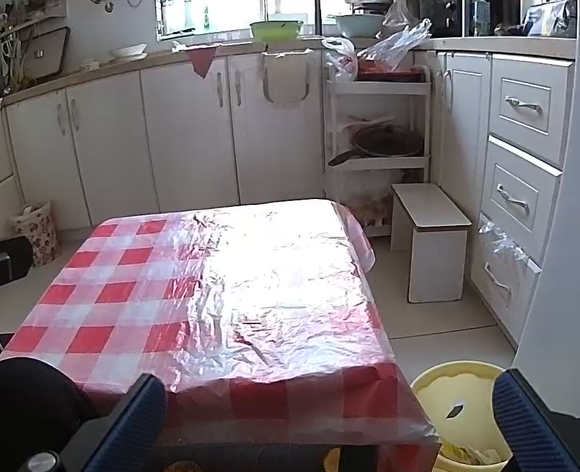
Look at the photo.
* **proximity winner pixel (548, 345) vs pixel (534, 124):** pixel (548, 345)
* **sensor-to-pixel (179, 300) distance:** 52.1 cm
* **closest to lens, pixel (337, 432) or pixel (345, 186):** pixel (337, 432)
* **range to pixel (219, 0):** 188.2 cm
* **pixel (365, 295) depth:** 49.1 cm
* **point-to-point distance pixel (345, 186)–pixel (365, 295):** 104.4 cm
* **dist pixel (534, 124) to pixel (179, 300):** 75.9 cm
